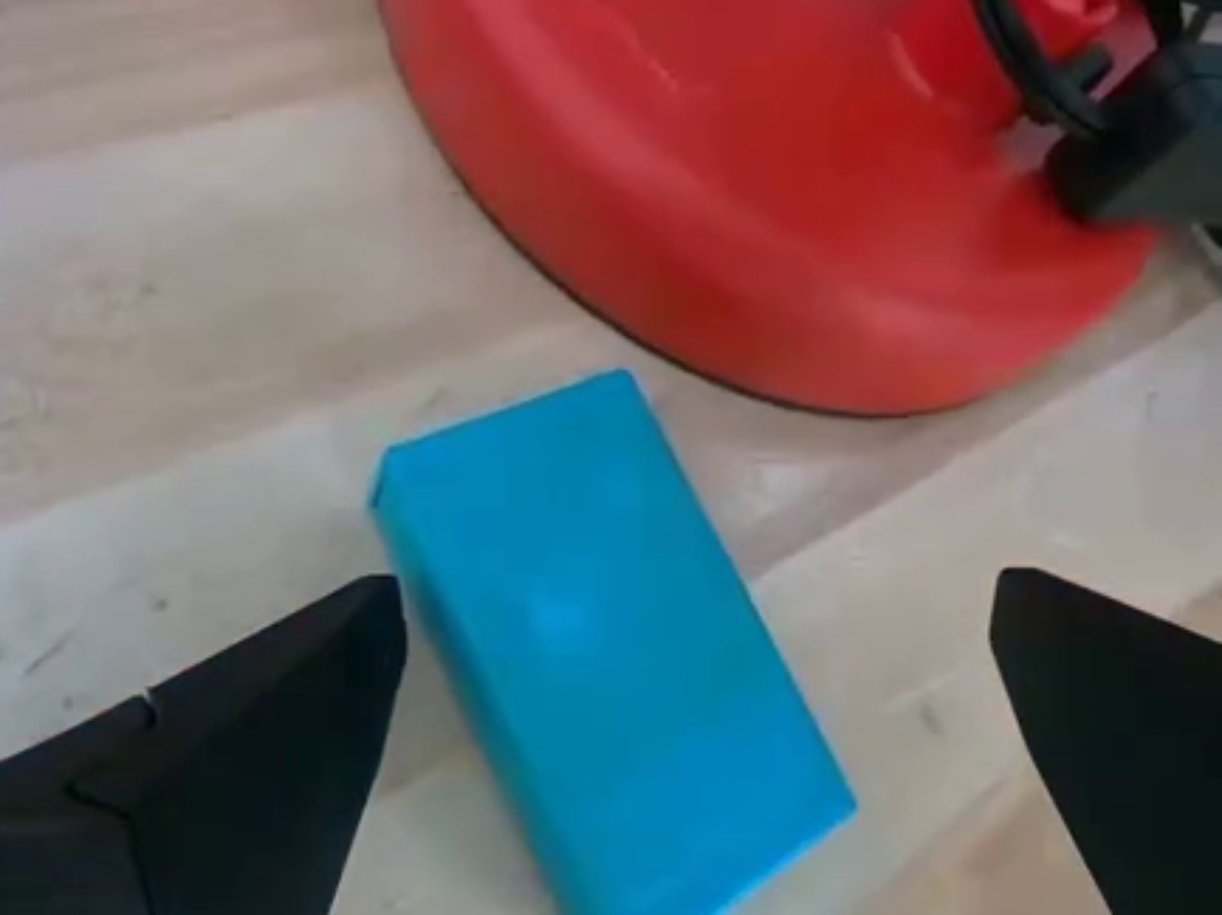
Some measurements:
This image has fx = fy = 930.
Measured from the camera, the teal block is 103 millimeters away.
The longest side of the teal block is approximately 61 millimeters.
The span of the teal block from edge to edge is 36 millimeters.
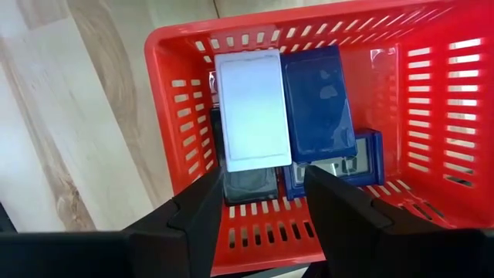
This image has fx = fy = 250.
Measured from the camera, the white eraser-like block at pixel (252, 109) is 134 millimeters away.
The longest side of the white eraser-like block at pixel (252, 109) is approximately 61 millimeters.
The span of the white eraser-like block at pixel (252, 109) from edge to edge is 34 millimeters.
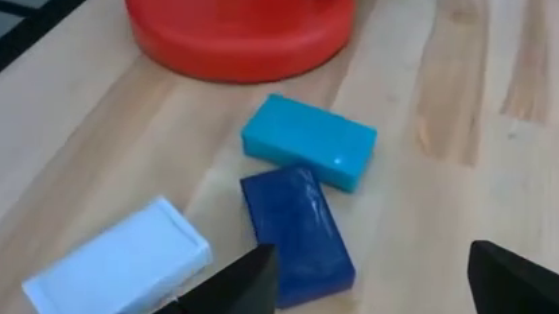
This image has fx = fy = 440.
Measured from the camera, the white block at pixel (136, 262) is 174 millimeters away.
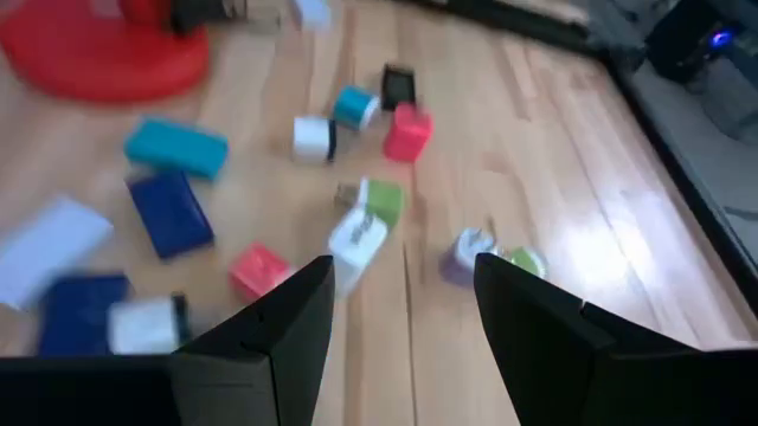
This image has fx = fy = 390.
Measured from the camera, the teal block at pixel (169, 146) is 277 millimeters away.
